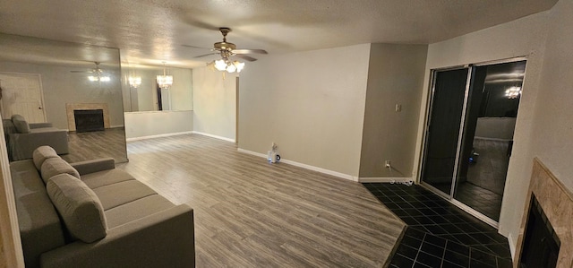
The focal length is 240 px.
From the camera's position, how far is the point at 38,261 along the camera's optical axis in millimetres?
1368

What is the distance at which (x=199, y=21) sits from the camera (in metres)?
2.92

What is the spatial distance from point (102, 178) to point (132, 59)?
4.86 meters

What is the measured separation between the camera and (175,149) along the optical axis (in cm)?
642

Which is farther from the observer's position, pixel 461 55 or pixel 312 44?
pixel 312 44

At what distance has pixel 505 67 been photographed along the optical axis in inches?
112

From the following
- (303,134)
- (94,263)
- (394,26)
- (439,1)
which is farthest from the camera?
(303,134)

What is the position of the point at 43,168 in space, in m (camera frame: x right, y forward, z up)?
(-2.33, 2.28, -0.33)

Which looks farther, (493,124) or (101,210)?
(493,124)

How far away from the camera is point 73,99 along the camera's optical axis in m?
4.46

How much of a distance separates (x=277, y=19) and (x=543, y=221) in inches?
117

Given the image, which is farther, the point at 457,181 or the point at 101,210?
the point at 457,181

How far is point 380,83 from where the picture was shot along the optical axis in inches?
158

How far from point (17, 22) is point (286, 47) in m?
3.78

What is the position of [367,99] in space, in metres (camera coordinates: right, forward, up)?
(1.38, 4.04, 0.59)

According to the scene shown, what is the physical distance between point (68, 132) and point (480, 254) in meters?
6.53

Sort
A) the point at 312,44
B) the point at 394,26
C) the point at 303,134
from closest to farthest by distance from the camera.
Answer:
the point at 394,26, the point at 312,44, the point at 303,134

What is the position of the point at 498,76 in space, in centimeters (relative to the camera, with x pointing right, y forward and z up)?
(262, 294, 71)

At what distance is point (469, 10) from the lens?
7.86 feet

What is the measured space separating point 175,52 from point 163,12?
284 cm

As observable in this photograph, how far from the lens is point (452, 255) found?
2357 millimetres

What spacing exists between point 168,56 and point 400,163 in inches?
228

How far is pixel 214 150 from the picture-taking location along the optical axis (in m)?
6.41
